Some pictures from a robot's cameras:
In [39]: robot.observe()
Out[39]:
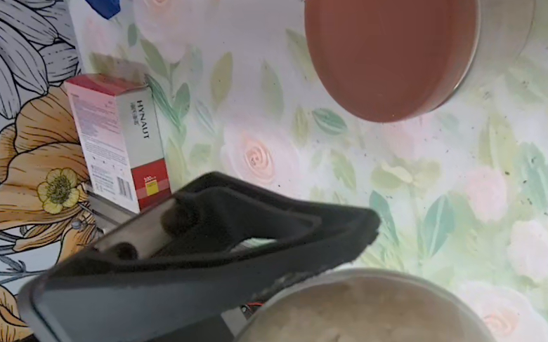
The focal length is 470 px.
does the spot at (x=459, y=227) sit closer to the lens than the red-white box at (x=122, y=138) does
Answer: yep
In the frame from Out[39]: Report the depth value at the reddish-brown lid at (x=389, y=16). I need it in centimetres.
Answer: ~21.4 cm
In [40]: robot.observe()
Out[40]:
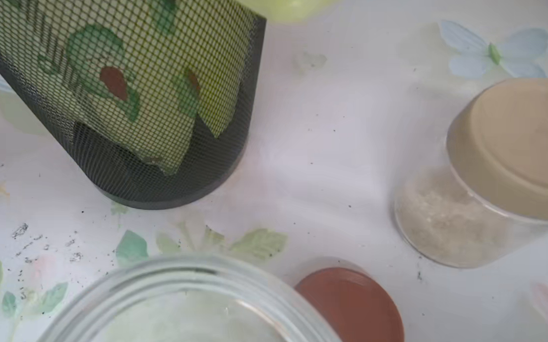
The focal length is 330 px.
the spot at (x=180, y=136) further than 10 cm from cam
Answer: yep
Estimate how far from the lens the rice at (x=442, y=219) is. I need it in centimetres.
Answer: ~27.3 cm
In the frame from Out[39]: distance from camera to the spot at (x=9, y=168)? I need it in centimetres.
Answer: ~67.8 cm
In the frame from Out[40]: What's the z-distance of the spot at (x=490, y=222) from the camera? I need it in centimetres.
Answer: ~24.7 cm
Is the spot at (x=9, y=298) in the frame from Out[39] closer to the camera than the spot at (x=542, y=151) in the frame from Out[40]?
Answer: nope
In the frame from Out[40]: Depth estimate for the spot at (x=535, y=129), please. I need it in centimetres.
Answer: ~24.0 cm
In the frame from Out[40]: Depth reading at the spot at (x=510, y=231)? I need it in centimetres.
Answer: ~24.8 cm
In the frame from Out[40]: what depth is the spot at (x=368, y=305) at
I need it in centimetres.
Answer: ~27.6 cm
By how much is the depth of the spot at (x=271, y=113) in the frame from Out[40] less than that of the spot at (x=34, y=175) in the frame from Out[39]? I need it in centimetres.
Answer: 32.3 cm
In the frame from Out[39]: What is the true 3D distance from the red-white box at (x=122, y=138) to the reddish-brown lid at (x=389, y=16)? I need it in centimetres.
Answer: ~40.2 cm
